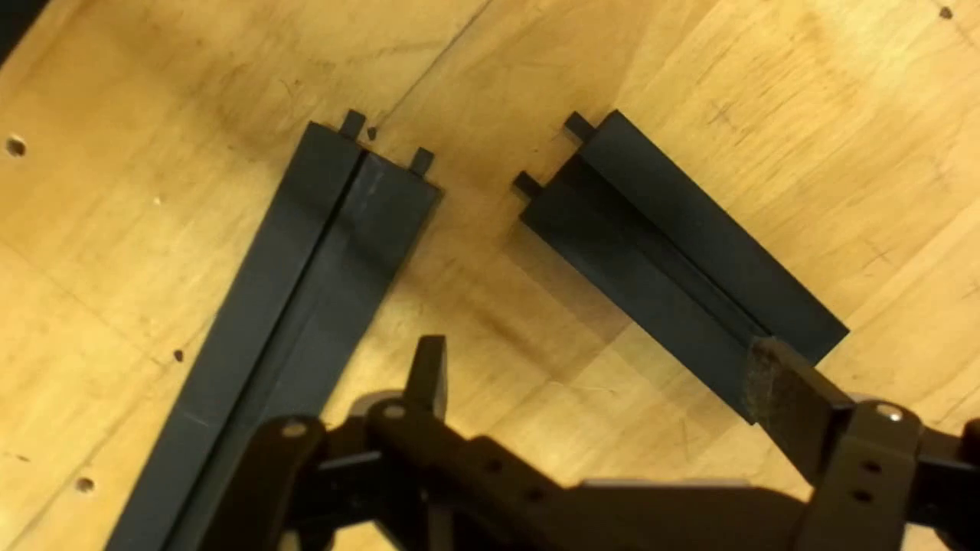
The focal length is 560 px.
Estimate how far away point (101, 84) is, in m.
0.256
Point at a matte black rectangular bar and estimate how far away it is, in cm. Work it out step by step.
Position in the image: (321, 165)
Edges: (208, 334), (259, 359)
Apparent size = √((259 − 208)² + (359 − 334)²) = 57 px
Actual size ≈ 2.7 cm
Depth = focal length × actual size / apparent size = 560 × 2.7 / 57 = 26.5 cm
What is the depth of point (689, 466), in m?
0.292
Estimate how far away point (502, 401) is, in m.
0.284
